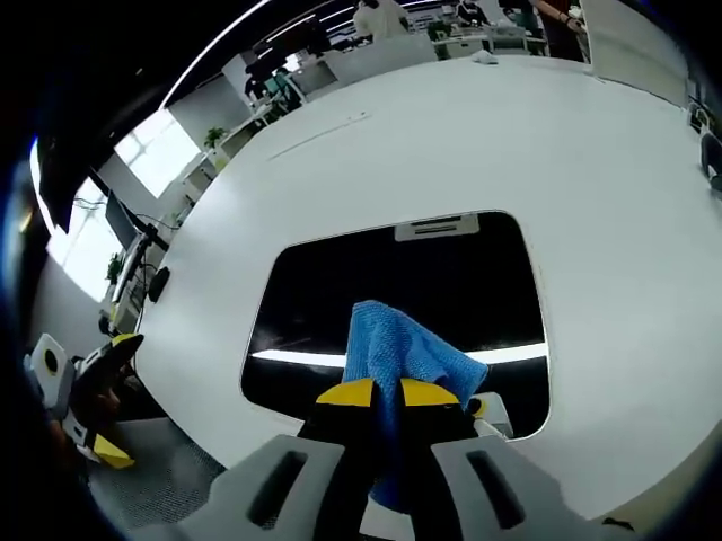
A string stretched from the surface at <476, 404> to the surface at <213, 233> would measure 51.3 cm.
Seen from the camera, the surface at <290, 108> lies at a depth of 295.9 cm.
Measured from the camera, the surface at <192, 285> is 33.1 cm away.
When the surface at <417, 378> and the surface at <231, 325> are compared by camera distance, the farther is the surface at <231, 325>.
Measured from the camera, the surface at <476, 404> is 10.6 cm away.
